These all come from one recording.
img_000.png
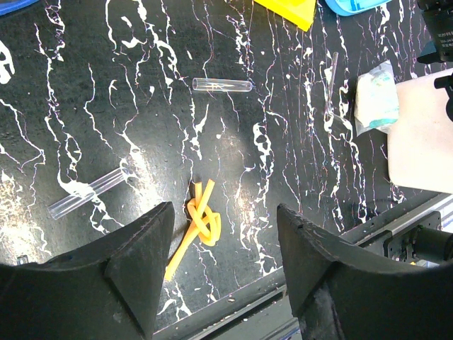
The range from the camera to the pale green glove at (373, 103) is 42.5cm.
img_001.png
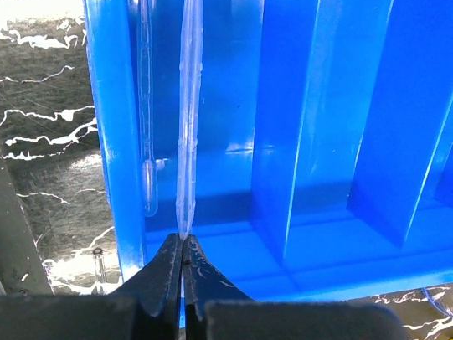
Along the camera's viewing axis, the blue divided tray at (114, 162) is 12.6cm out.
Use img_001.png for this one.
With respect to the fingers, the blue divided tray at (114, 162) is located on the left.
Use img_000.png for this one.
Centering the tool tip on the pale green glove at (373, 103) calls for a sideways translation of 22.6cm right.
